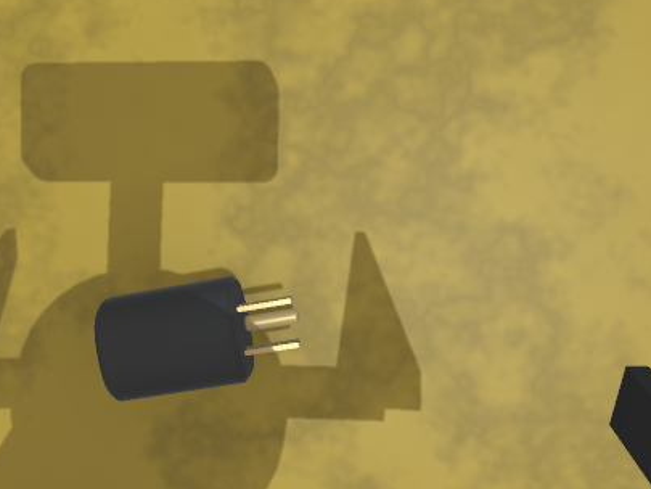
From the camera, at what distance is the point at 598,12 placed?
236 millimetres

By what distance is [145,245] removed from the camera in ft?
0.79

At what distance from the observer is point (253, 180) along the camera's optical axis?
0.24 meters

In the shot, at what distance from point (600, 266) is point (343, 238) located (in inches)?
3.03

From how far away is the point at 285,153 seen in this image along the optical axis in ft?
0.78

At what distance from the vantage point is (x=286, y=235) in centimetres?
24.0

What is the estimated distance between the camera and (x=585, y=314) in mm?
241

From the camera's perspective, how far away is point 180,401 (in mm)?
243

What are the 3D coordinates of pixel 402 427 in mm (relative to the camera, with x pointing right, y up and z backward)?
(24, -57, -243)

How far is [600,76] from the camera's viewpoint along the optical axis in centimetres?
23.7

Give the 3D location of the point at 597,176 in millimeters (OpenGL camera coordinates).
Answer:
(80, 20, -239)
